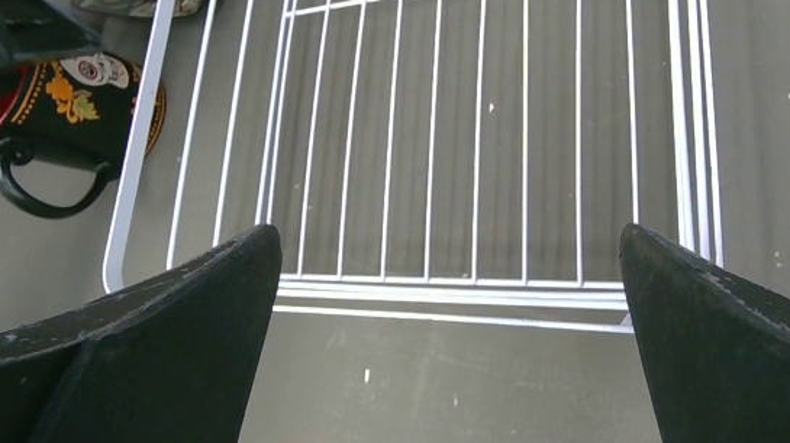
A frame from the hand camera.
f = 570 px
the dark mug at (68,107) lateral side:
Left.
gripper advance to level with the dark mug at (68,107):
22.0 cm.
